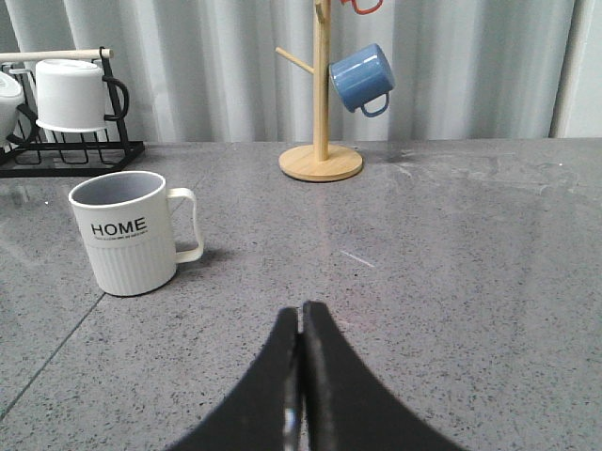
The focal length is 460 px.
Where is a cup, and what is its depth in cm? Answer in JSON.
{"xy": [119, 207], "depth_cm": 38.8}
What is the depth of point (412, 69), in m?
0.78
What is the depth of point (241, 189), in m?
0.64
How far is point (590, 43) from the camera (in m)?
0.70
